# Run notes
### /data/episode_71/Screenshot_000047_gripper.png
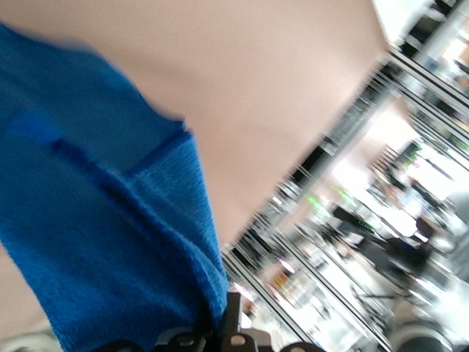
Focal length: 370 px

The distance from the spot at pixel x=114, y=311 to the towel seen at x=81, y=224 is 4.0cm.
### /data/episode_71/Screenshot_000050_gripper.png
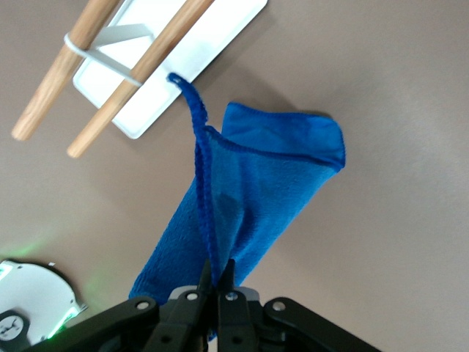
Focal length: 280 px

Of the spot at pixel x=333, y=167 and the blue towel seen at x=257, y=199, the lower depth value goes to the blue towel seen at x=257, y=199.
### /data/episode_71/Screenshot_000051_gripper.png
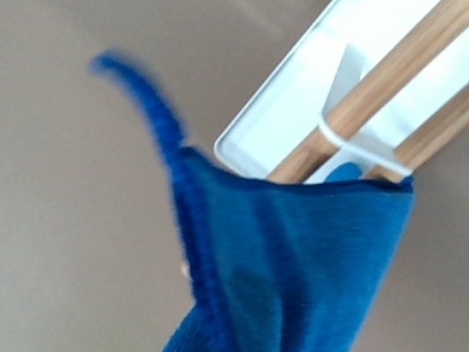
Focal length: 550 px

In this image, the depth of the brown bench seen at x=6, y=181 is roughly 47.5cm.
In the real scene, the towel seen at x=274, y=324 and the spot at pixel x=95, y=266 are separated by 33.5cm, point to point.
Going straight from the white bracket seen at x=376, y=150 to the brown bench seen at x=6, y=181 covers 33.1cm.
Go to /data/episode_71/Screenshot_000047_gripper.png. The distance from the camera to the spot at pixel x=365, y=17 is 108.3cm.
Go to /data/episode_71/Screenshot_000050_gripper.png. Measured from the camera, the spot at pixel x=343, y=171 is 37.0cm away.
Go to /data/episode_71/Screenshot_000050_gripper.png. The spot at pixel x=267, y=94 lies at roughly 33.6cm from the camera.
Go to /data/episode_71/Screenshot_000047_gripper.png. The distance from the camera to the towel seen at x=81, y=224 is 14.9cm.
